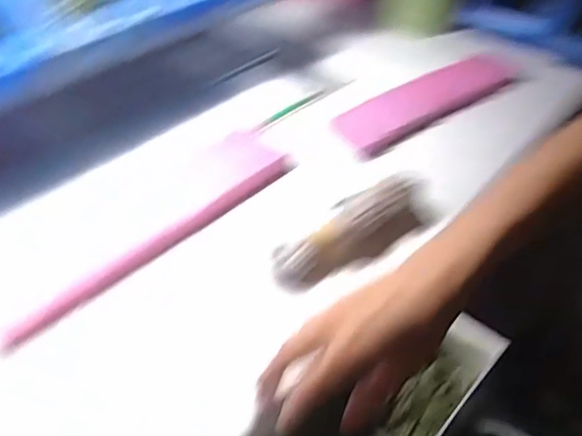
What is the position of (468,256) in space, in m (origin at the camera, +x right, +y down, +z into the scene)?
(0.111, 0.024, 0.343)

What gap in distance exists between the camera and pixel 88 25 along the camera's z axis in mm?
526

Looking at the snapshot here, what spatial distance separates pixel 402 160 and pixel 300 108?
160 mm

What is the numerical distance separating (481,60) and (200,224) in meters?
0.44

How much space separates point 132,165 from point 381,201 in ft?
0.95

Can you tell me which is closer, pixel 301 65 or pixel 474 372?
pixel 474 372

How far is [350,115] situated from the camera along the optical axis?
2.071ft

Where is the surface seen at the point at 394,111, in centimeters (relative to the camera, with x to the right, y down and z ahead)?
(12.0, -12.2, 63.3)

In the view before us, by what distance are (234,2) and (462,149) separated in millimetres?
347

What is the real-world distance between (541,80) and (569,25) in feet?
0.38

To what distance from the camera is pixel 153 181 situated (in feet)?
2.02

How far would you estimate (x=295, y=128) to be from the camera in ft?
2.17

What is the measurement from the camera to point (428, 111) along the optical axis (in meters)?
0.65

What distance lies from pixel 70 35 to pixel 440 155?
46.8cm

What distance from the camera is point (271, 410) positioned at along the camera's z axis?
377mm

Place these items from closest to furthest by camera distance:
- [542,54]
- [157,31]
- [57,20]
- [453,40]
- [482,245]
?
[482,245] < [57,20] < [157,31] < [542,54] < [453,40]

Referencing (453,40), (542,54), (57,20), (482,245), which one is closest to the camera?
(482,245)

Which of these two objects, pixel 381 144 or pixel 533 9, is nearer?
pixel 381 144

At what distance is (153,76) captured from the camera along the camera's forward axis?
2.423 feet

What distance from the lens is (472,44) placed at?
76.3 centimetres

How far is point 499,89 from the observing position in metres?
0.69

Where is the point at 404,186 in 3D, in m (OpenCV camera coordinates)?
(0.104, -0.029, 0.504)

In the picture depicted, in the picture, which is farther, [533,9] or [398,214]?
[533,9]
